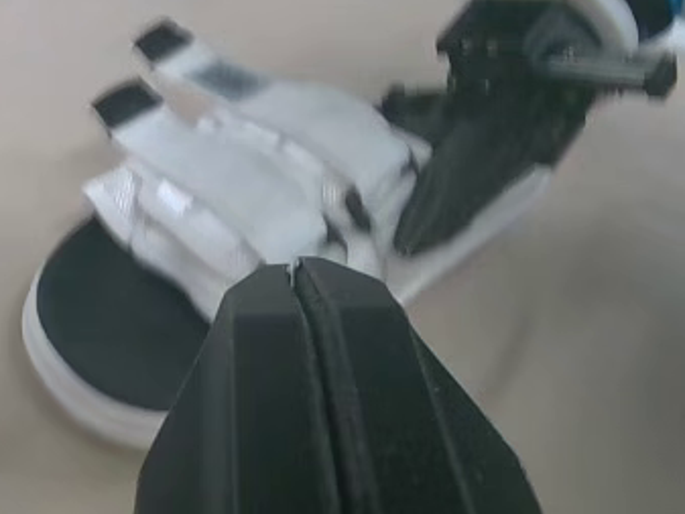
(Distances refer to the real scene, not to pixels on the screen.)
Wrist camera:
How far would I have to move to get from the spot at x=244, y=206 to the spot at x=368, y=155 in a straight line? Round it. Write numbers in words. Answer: five centimetres
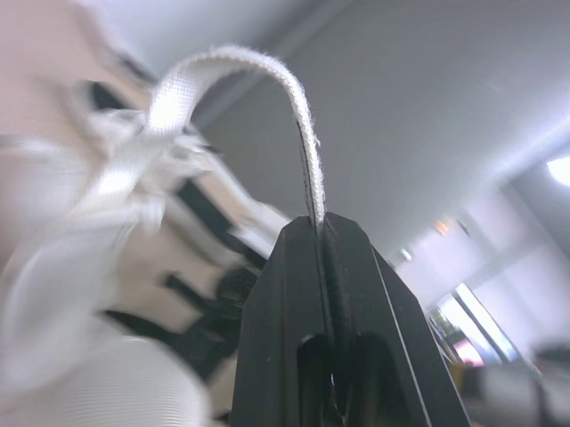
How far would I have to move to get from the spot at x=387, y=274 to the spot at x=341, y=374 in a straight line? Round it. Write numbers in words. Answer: two centimetres
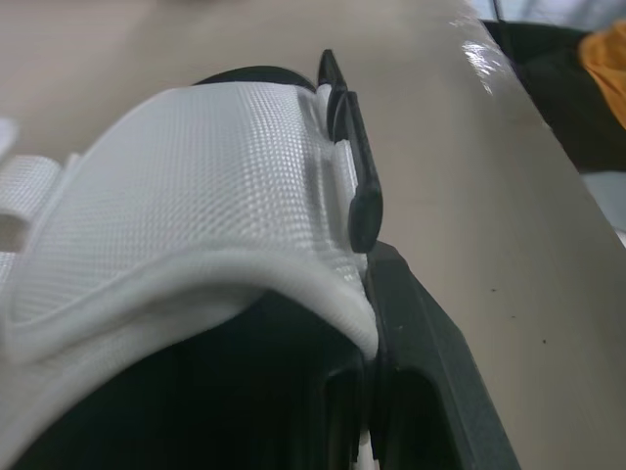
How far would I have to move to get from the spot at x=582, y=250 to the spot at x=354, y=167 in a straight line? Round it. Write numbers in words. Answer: fifteen centimetres
